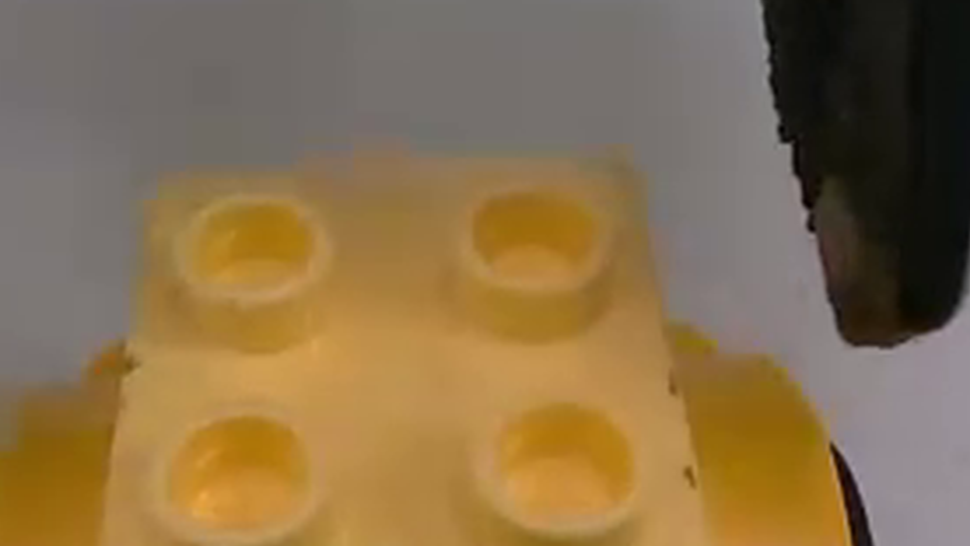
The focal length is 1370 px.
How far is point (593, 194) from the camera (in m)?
0.09
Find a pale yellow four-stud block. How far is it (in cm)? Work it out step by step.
Pixel: (414, 467)
Opposite edges: (106, 494), (697, 467)
Size in pixels = sqrt((697 - 106)**2 + (494 - 467)**2) = 592 px
Physical size ~ 3.2 cm
Depth = focal length * physical size / size in pixels = 1370 * 3.2 / 592 = 7.4 cm
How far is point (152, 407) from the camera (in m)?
0.08
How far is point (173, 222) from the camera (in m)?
0.09
